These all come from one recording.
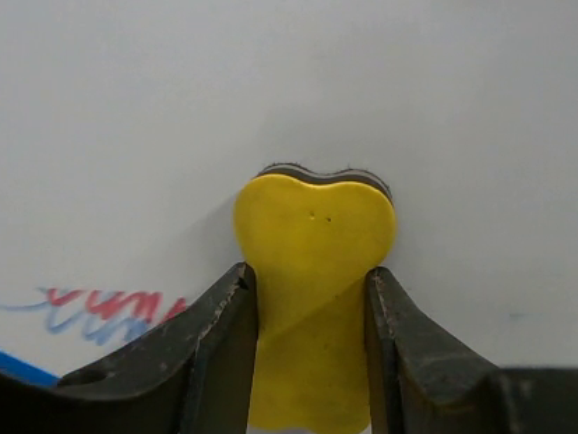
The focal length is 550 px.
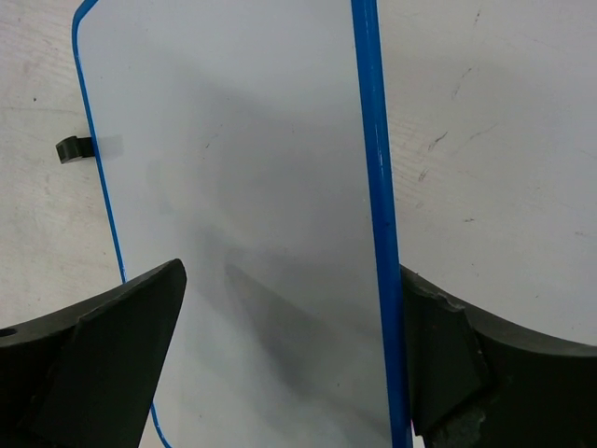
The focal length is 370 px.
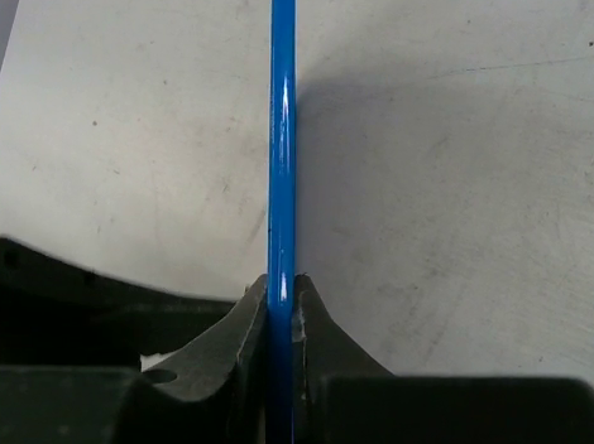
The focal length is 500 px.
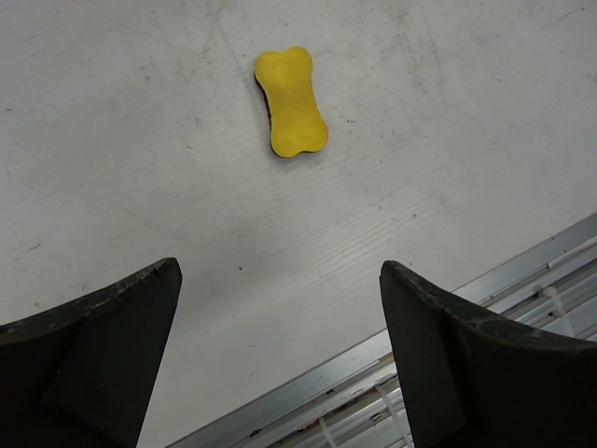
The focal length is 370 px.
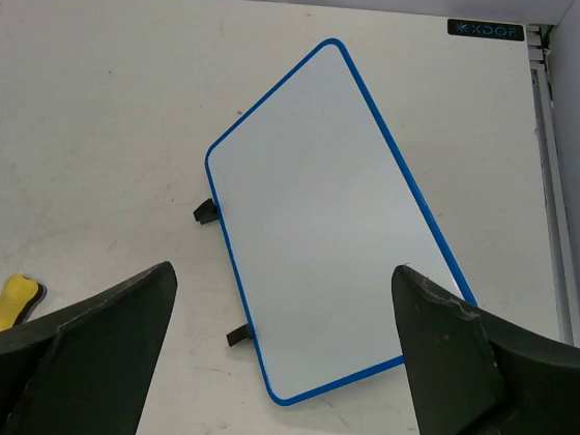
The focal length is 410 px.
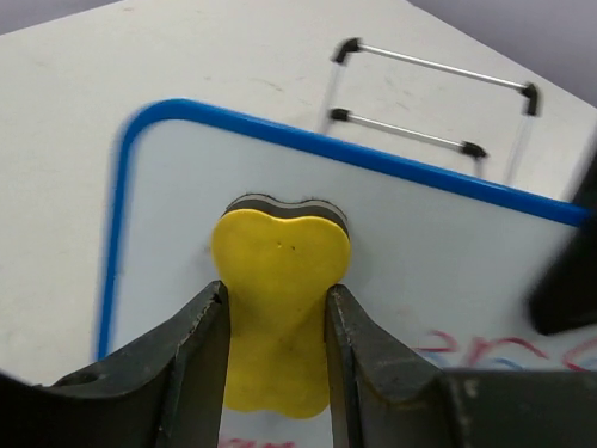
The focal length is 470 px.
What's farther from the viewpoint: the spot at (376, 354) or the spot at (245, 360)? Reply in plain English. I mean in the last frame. The spot at (245, 360) is deeper.
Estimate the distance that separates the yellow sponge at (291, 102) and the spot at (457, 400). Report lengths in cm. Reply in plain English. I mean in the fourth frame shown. About 21.4 cm.
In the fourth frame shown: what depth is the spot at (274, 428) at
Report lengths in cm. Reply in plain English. The spot at (274, 428) sits about 28.9 cm away.
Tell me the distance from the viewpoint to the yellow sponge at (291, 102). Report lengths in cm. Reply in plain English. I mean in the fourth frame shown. Its depth is about 25.0 cm.
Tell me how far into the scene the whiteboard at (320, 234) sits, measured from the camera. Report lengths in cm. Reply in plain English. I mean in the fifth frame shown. It's about 36.9 cm away.
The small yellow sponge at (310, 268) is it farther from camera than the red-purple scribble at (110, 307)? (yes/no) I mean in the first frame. no
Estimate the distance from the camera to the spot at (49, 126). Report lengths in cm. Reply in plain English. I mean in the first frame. Close to 15.6 cm.
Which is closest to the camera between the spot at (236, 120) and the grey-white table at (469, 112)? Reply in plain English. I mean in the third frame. The grey-white table at (469, 112) is the nearer one.
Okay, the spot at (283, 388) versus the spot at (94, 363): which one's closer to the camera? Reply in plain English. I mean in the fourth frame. It looks like the spot at (94, 363) is nearer.
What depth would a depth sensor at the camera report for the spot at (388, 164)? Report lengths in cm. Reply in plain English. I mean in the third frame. The spot at (388, 164) sits about 29.0 cm away.
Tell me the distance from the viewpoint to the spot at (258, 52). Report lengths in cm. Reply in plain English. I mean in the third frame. Depth: 36.4 cm.
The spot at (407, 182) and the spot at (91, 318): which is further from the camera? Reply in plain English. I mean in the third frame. The spot at (407, 182) is more distant.
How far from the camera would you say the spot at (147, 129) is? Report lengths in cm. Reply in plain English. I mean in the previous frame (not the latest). I'd estimate 54.2 cm.
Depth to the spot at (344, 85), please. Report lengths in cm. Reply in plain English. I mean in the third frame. About 31.5 cm.
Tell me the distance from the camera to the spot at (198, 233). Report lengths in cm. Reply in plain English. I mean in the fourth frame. 26.7 cm.
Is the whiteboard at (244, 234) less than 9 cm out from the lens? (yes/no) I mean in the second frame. no
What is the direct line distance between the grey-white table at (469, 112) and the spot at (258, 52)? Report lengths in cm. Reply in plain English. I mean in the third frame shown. That's roughly 16.9 cm.
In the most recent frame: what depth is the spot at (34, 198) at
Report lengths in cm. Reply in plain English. Close to 36.2 cm.
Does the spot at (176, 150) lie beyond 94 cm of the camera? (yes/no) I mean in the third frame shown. no
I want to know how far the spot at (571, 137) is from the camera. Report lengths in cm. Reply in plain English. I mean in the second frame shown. That's 24.2 cm.
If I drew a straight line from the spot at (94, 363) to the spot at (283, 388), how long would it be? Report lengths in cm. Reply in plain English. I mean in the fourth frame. Around 22.2 cm, point to point.
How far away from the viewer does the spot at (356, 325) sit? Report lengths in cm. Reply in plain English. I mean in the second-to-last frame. It's about 33.1 cm away.
